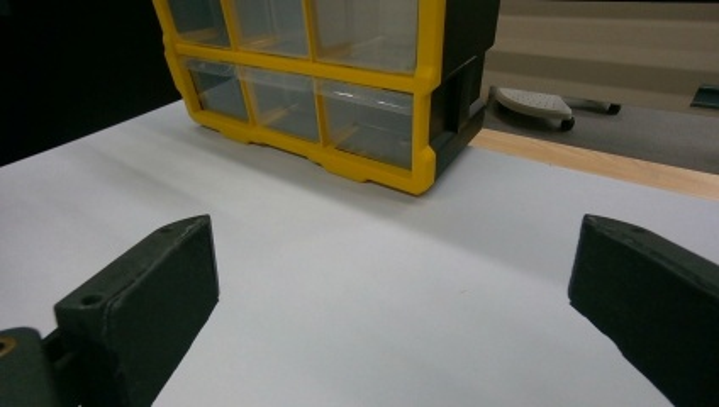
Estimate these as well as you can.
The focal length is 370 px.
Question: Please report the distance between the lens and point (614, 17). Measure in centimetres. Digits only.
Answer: 101.6

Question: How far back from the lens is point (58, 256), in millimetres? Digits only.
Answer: 334

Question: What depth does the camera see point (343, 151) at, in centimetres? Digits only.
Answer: 40.7

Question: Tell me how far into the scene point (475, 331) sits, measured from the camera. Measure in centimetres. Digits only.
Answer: 24.8

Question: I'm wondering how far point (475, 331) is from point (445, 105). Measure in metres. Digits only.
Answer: 0.208

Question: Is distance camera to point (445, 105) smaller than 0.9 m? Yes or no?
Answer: Yes.

